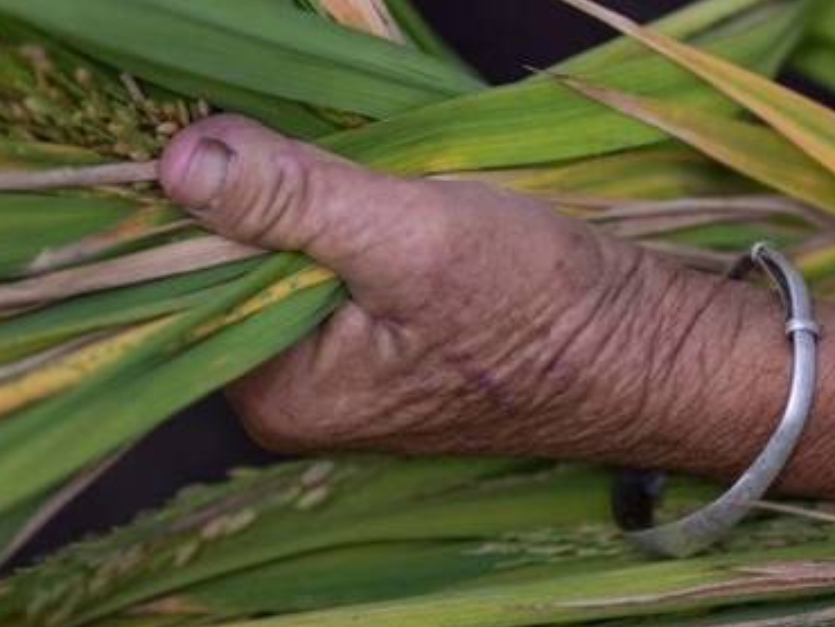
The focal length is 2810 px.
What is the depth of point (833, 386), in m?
0.583
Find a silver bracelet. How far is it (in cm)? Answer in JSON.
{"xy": [766, 461], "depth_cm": 58.6}
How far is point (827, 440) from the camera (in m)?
0.589
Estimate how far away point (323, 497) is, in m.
0.632
